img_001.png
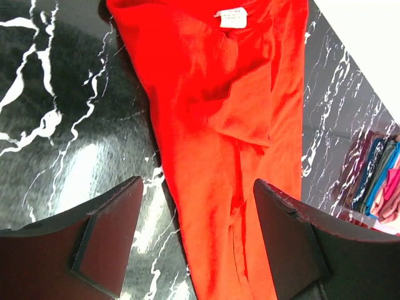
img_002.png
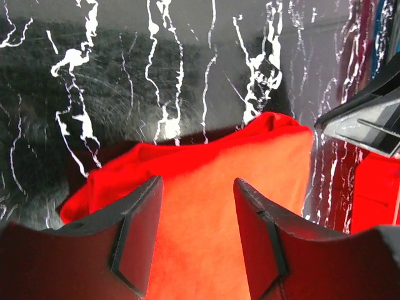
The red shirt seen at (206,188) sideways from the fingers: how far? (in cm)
Right by 0.6 centimetres
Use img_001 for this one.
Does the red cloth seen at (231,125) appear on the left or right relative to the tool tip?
Right
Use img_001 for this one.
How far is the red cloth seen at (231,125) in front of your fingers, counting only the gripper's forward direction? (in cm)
9.1 centimetres
